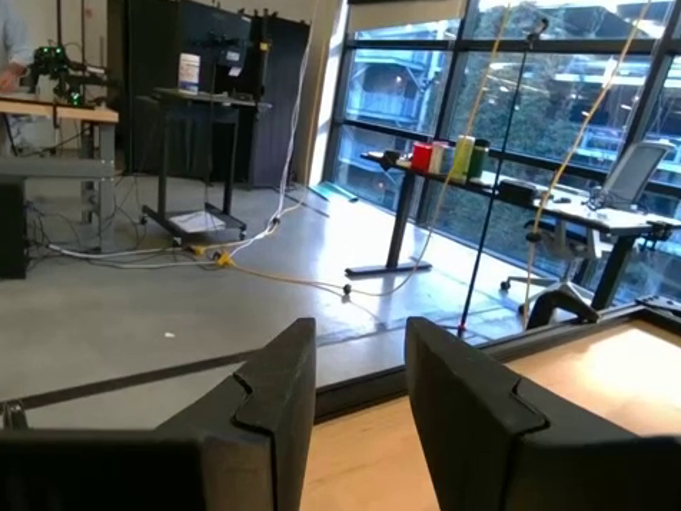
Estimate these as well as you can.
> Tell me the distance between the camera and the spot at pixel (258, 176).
It's roughly 4.59 m from the lens.
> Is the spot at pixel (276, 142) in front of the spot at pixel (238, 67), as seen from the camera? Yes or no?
no
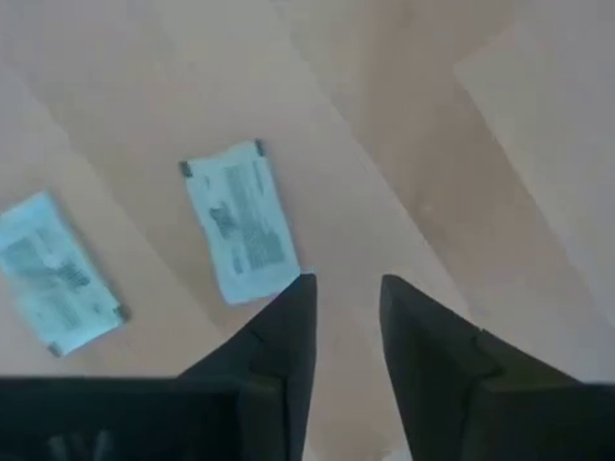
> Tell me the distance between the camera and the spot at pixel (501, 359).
It's roughly 0.06 m from the lens.
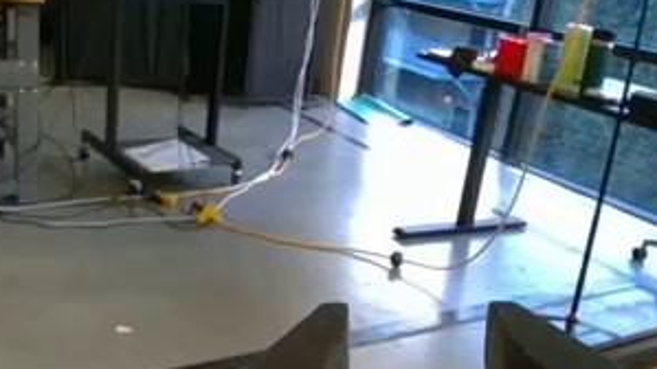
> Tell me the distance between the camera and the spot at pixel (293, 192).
It's roughly 3.34 m from the lens.
